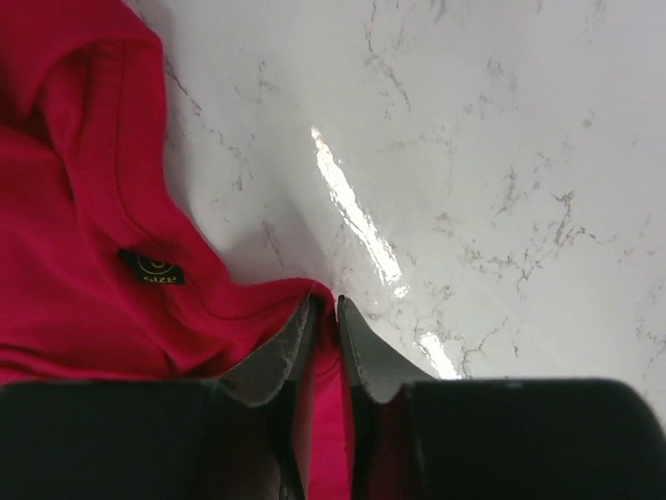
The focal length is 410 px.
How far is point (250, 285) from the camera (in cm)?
15.8
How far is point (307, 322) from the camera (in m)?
0.121
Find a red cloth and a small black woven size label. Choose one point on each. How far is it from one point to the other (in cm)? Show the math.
Red cloth: pixel (84, 197), depth ≈ 12.8 cm
Small black woven size label: pixel (151, 271), depth ≈ 14.4 cm
Difference across the image ≈ 2.8 cm
Depth difference = 14.4 - 12.8 = 1.6 cm
Straight-line distance = sqrt(difference across the image^2 + depth difference^2) = sqrt(2.8^2 + 1.6^2) = 3.2 cm
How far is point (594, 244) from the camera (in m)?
0.182
